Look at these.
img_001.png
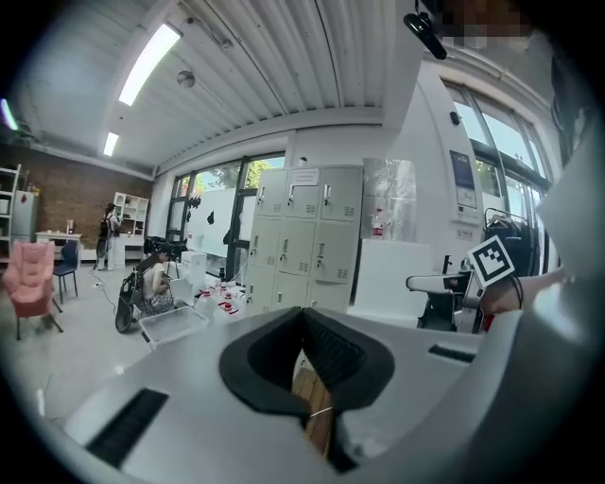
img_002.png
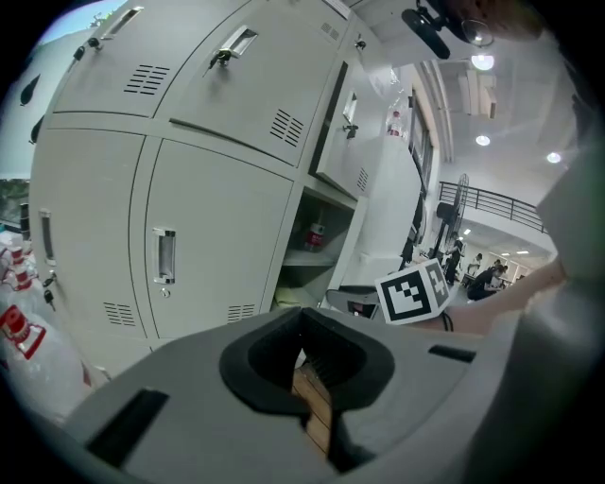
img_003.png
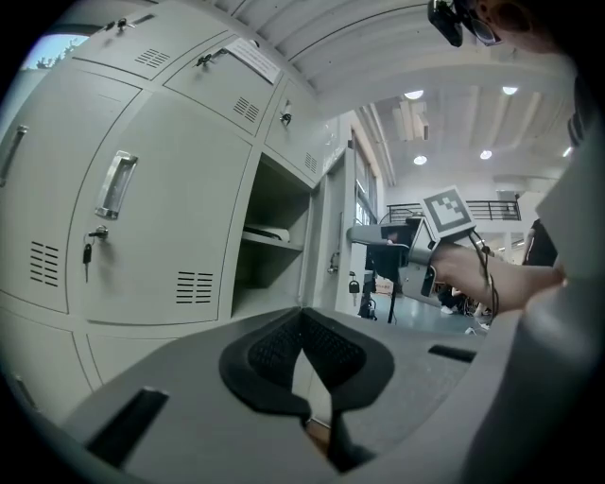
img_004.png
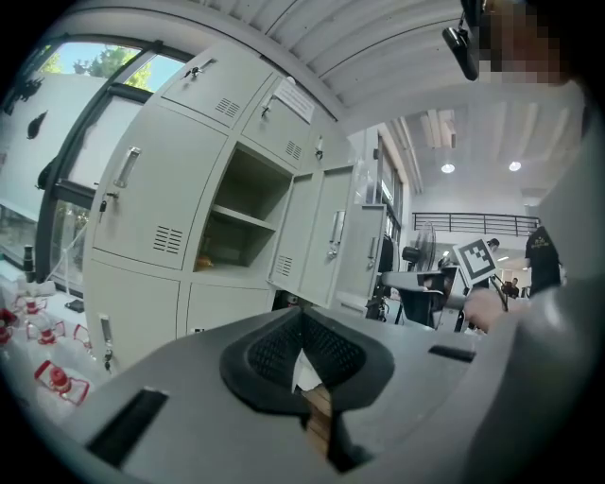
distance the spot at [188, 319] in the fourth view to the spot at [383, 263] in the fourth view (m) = 2.09
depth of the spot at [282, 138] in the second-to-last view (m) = 0.39
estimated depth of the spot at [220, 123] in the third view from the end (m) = 0.19
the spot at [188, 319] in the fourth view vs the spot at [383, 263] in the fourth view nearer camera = spot at [188, 319] in the fourth view
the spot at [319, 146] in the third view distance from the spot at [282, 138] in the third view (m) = 0.24
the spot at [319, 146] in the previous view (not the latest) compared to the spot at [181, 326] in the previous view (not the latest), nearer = spot at [181, 326] in the previous view (not the latest)
